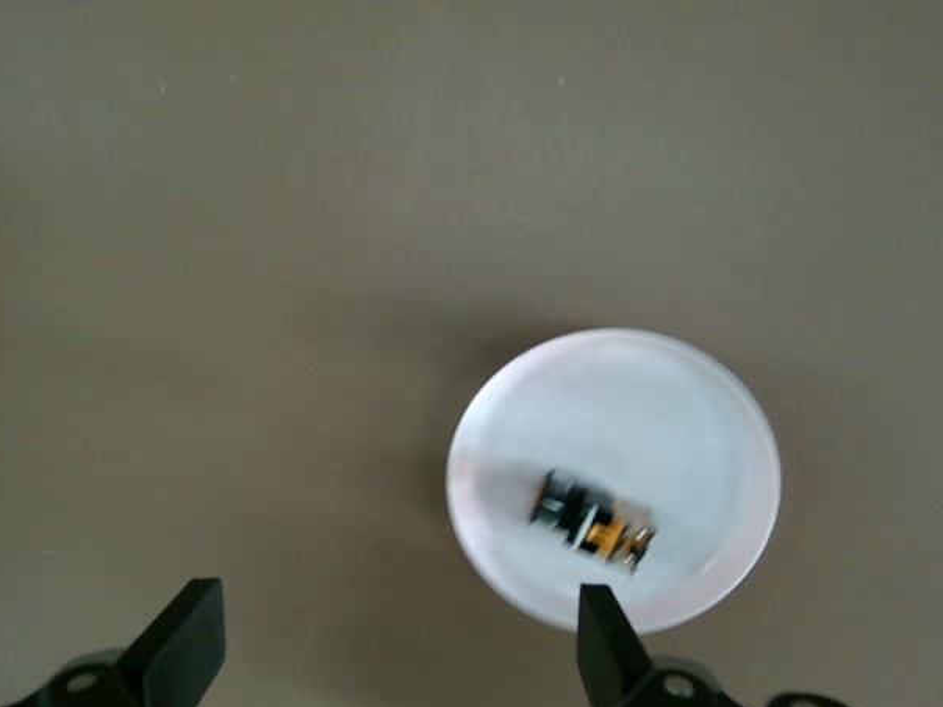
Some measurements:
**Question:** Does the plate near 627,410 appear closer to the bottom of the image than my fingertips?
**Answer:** No.

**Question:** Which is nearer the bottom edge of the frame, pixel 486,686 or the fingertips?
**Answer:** Pixel 486,686 is nearer the bottom of the frame than the fingertips.

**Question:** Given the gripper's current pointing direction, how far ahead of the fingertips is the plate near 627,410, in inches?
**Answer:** Measured along the approach axis, the fingertips are short of the plate near 627,410 by 7.4 in.

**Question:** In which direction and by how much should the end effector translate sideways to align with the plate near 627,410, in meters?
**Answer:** The side-to-side move that centers the gripper on the plate near 627,410 is 0.118 m to the right.

